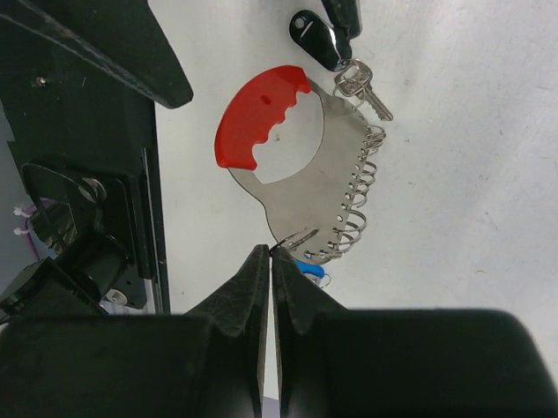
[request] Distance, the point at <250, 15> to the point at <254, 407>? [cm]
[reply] approximately 24.0cm
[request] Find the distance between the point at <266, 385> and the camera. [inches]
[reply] approximately 20.1in
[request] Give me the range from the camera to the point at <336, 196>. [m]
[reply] approximately 0.180m
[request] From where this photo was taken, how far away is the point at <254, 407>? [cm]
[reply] approximately 7.9cm
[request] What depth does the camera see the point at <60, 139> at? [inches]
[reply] approximately 12.9in
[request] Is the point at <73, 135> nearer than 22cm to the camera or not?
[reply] no
